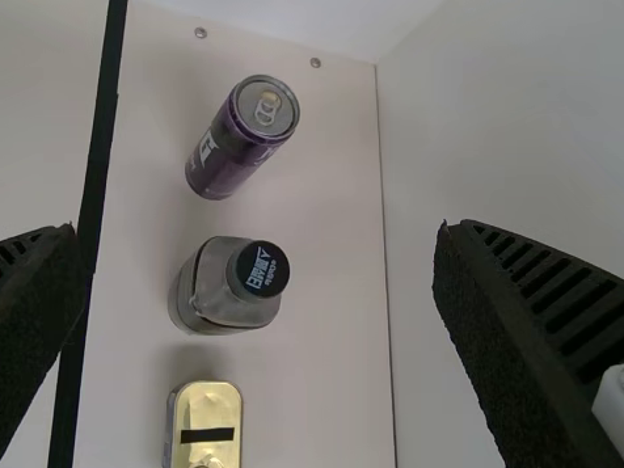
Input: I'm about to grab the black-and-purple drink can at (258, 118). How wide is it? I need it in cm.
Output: roughly 5.3 centimetres
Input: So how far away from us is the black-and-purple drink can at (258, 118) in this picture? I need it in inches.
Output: I'd say 15.3 inches.
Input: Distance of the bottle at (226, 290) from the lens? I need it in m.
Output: I'd say 0.351 metres.
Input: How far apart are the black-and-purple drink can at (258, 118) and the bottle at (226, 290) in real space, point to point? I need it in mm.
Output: ~130 millimetres
